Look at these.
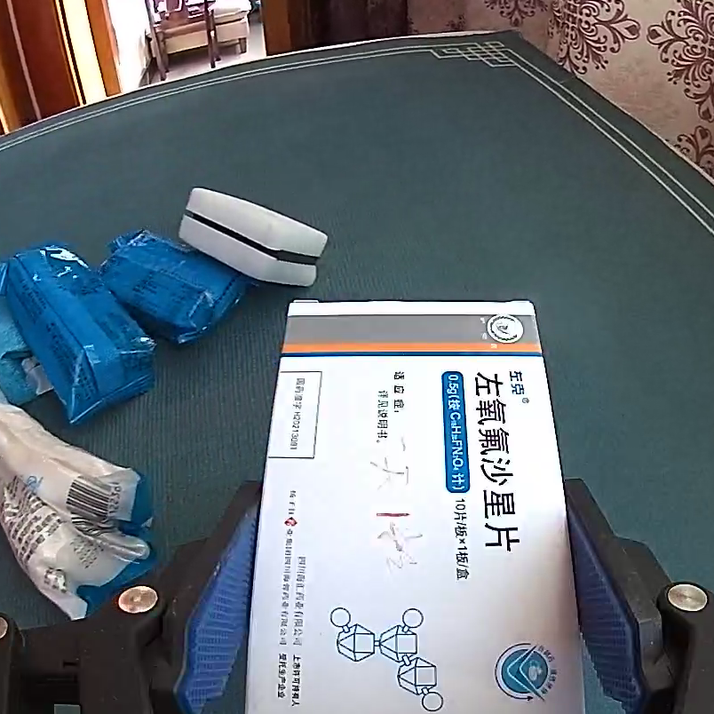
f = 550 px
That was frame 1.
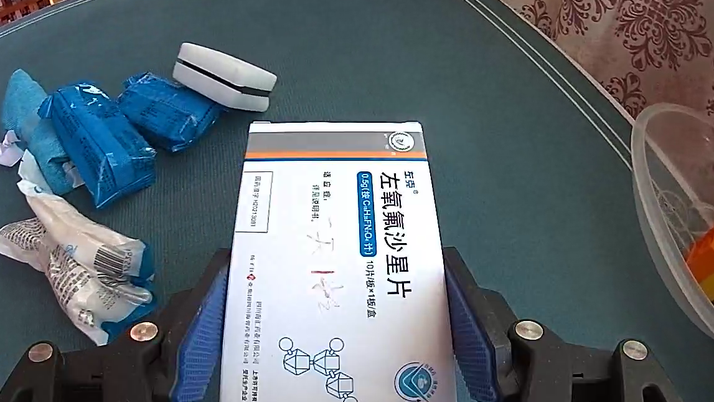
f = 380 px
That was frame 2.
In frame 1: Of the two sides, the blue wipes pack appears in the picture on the left.
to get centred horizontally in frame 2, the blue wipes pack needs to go right.
